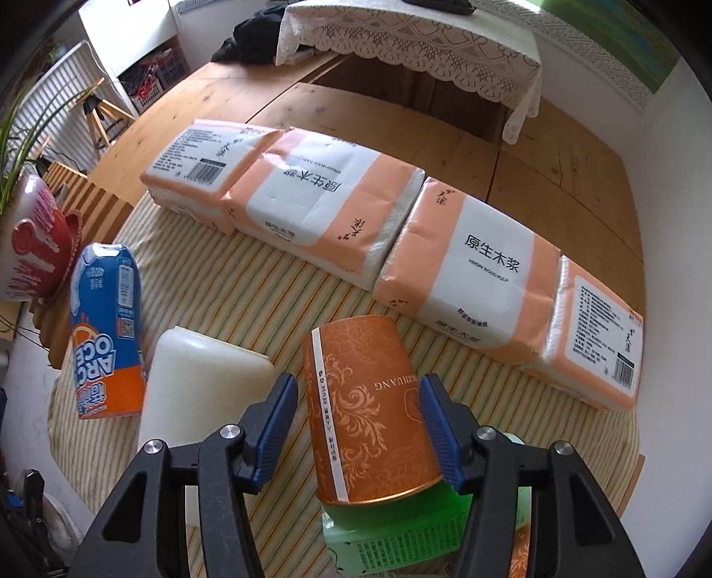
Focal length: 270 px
Distance, the white cup at pixel (196,391) to the green cup at pixel (396,533)?
Around 11.5 centimeters, point to point.
Distance, pixel (281,390) to the orange patterned cup at pixel (369,408)?
Around 3.7 centimeters, point to point.
Distance, pixel (382,237) to pixel (538,443)?
Around 19.4 centimeters, point to point.
Distance, pixel (478,483) to pixel (362,326)?
Around 8.7 centimeters, point to point.
Distance, pixel (166,420) to pixel (302,328)?
Around 10.5 centimeters, point to point.
